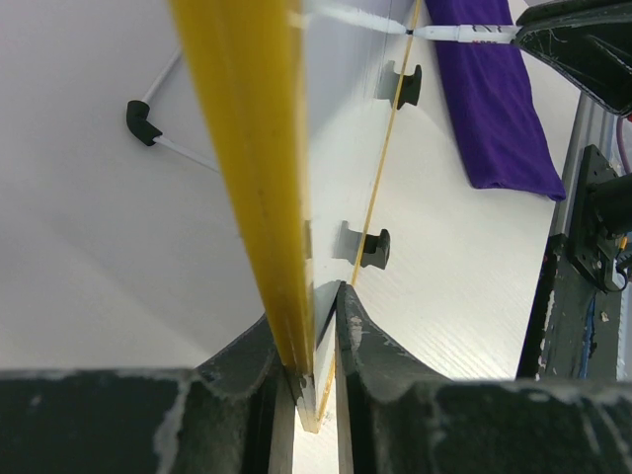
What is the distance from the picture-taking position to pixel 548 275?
1.350ft

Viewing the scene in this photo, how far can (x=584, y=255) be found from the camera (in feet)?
1.44

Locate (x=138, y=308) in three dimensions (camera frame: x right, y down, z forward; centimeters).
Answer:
(-8.5, 3.4, 20.5)

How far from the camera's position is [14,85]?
202 millimetres

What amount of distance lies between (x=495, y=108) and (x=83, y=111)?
1.172 feet

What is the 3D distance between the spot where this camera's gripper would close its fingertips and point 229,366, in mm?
73

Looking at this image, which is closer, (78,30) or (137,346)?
(137,346)

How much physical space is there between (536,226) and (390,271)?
21.1 cm

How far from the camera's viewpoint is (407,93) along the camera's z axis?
0.35 meters

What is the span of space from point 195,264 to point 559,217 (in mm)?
395

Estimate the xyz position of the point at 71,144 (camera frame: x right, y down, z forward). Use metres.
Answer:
(-0.120, -0.045, 0.209)

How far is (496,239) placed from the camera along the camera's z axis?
0.38 m

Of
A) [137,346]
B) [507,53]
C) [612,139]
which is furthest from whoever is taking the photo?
[612,139]

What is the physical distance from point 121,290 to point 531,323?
0.34 meters

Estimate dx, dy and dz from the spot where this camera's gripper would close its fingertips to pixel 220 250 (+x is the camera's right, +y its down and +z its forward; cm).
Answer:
(-5.2, -1.2, 8.6)

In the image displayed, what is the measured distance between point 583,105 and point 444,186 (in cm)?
35.7

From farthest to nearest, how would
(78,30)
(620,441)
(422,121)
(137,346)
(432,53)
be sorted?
(432,53), (422,121), (78,30), (137,346), (620,441)

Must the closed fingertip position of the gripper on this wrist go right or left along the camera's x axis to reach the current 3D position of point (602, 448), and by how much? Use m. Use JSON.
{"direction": "right", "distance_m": 0.021}

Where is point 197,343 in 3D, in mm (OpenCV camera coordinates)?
(-60, 53, 214)

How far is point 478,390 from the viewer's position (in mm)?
33

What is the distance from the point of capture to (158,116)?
23.8 cm

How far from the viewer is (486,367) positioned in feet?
1.06

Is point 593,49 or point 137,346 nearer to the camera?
point 137,346

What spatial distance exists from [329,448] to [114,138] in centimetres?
20.4

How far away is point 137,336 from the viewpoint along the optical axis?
0.20m

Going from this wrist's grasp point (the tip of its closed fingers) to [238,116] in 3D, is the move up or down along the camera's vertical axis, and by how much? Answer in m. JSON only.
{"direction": "up", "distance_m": 0.032}

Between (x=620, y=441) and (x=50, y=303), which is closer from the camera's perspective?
(x=620, y=441)
